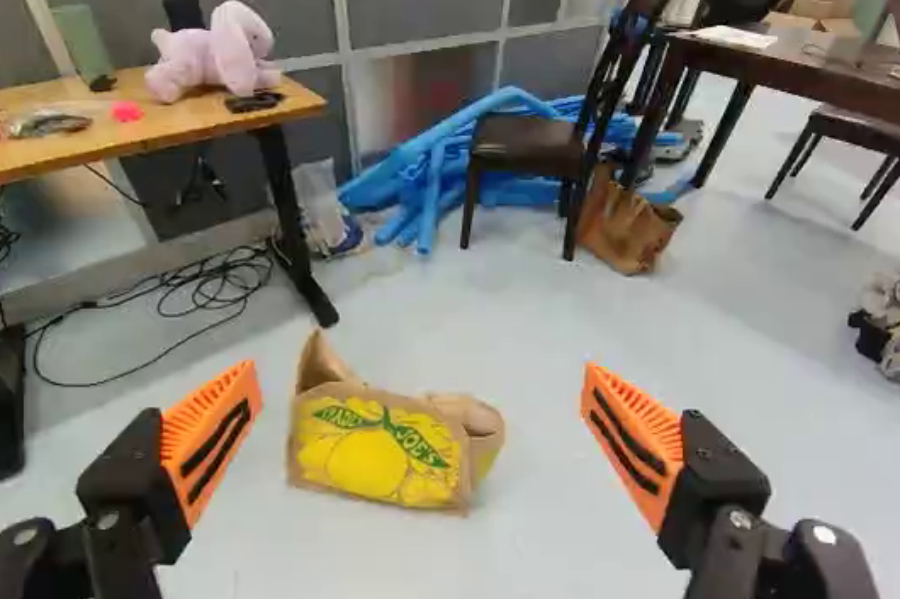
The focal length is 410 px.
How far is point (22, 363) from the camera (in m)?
1.243
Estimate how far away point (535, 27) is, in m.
2.096
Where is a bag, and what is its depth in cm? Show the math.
Location: (625, 229)
Edge pixels: (598, 257), (640, 196)
Span in the image = √((640 − 598)² + (257 − 196)²) = 74 px
Actual span ≈ 29.3 cm
Distance = focal length × actual span ÷ span in the image = 410 × 29.3 ÷ 74 = 162.3 cm
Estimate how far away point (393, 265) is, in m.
1.643
